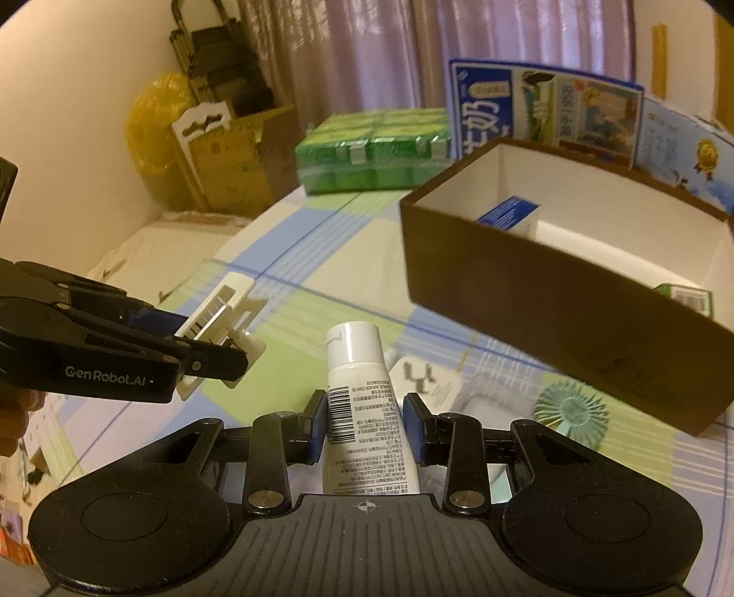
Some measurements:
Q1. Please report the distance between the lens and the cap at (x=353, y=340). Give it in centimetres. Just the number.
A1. 14.4

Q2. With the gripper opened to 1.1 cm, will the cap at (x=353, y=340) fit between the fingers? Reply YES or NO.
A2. NO

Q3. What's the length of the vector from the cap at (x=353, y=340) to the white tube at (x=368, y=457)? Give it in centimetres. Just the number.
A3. 4.9

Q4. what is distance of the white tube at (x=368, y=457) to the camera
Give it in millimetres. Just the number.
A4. 119

